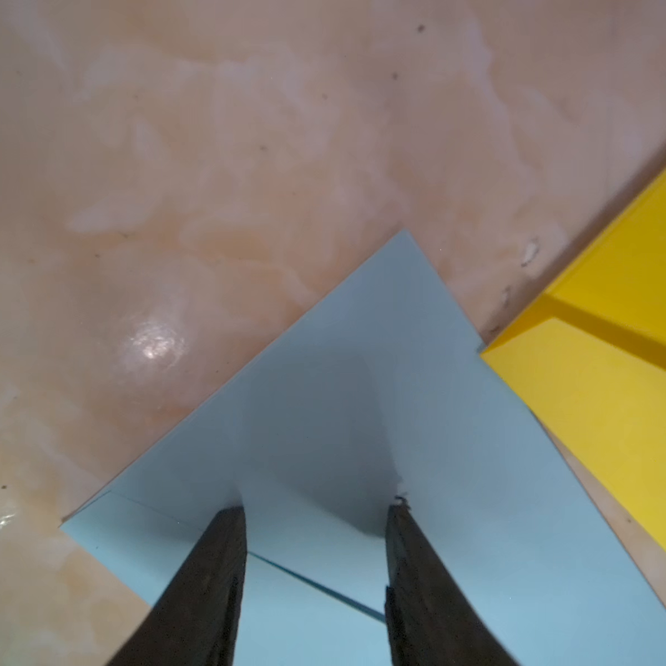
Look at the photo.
With respect to the gripper tips, the lateral displacement of the light blue envelope seen at 368,410 is 1.4 centimeters to the right.
In the eye-in-hand camera, the up/down gap between the gripper's aim and the light blue envelope seen at 368,410 is 2.9 centimeters up.
The along-axis distance from the fingertips to the light blue envelope seen at 368,410 works out to 0.9 centimeters.
